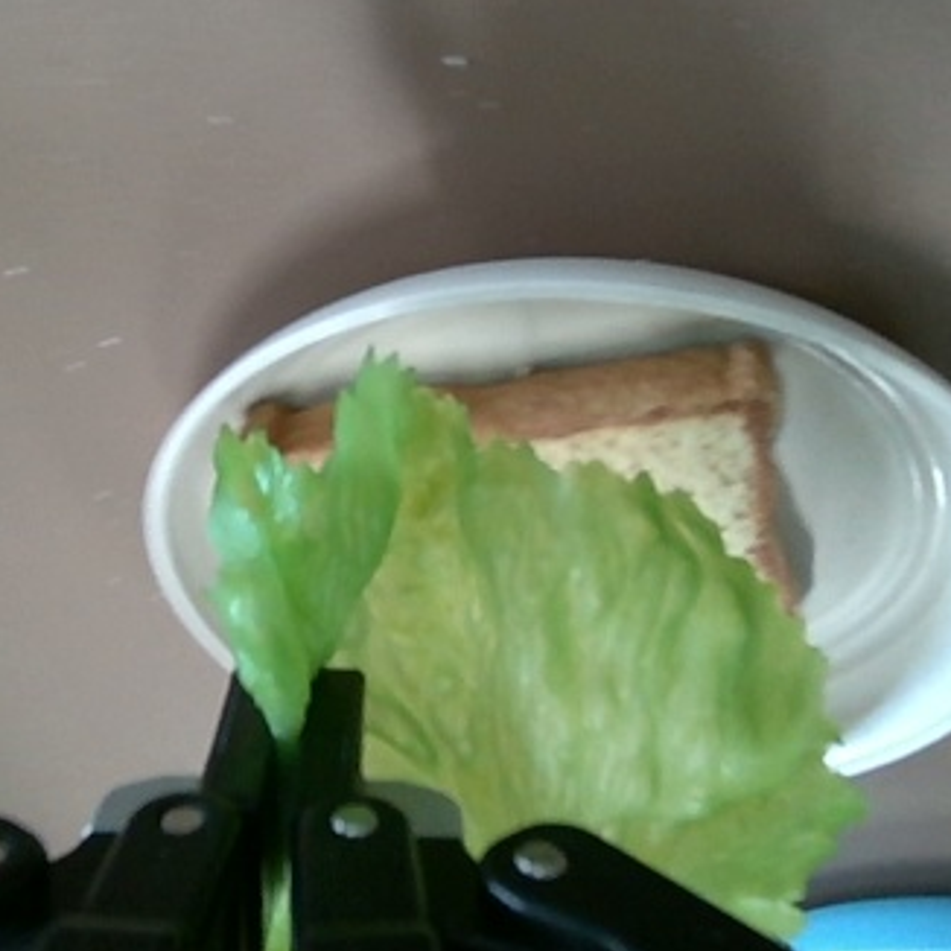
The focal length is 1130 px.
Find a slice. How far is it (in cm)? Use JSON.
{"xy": [684, 415], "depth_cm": 22.2}
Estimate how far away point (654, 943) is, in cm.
9.7
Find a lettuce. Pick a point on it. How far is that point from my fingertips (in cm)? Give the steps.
Where the fingertips would meet: pixel (303, 736), depth ~ 16.4 cm
Lettuce: pixel (567, 654), depth ~ 16.6 cm
Ahead = object depth - fingertip depth = 16.6 - 16.4 = 0.2 cm
Right of the fingertips ~ 3.9 cm
Down from the fingertips ~ -1.1 cm
Straight-line distance = sqrt(ahead**2 + right**2 + down**2) = sqrt(0.2**2 + 3.9**2 + (-1.1)**2) = 4.1 cm
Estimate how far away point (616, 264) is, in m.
0.217
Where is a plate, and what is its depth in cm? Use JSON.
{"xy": [917, 517], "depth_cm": 24.6}
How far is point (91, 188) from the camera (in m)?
0.233
